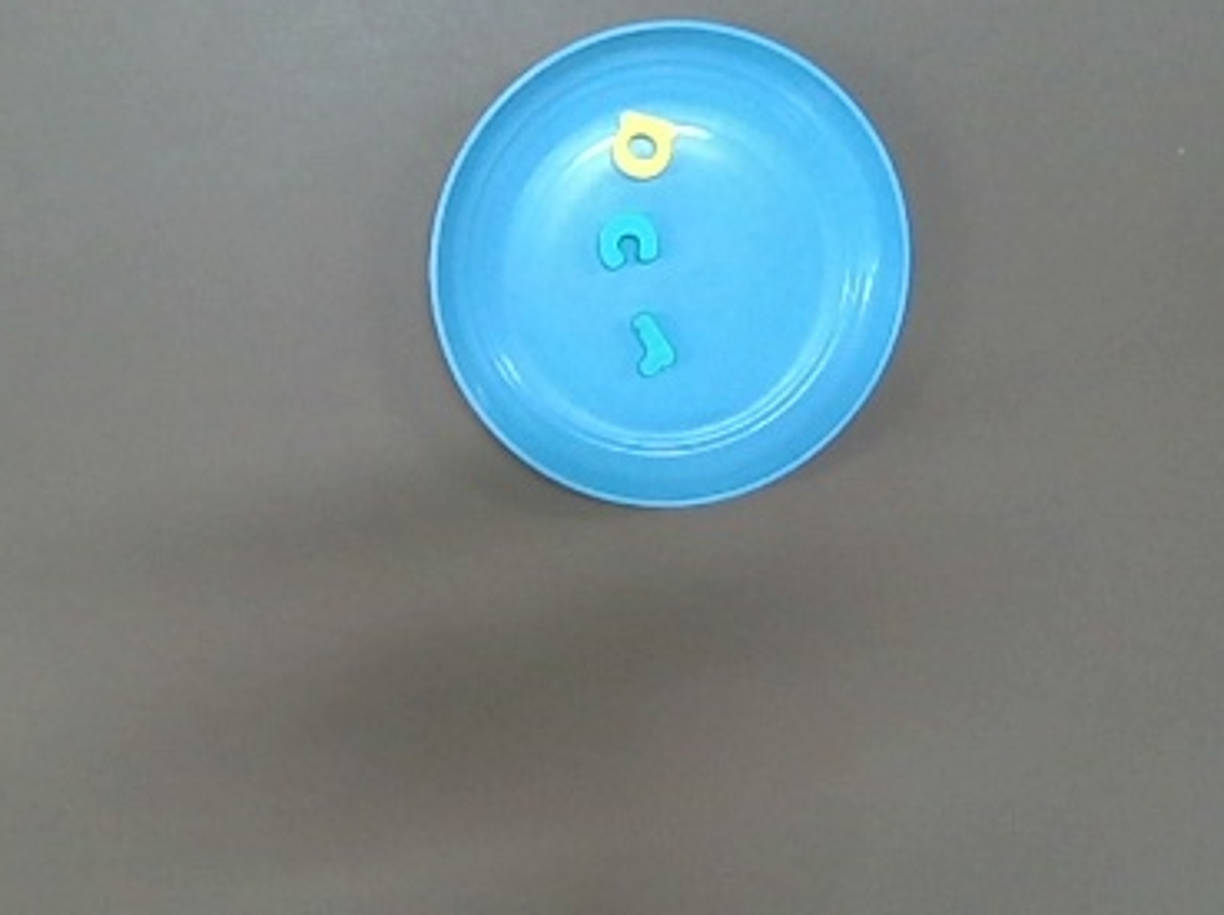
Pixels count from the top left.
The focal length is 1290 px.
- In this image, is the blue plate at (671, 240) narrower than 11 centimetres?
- no
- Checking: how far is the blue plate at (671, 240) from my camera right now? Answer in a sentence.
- It's about 54.2 centimetres away.
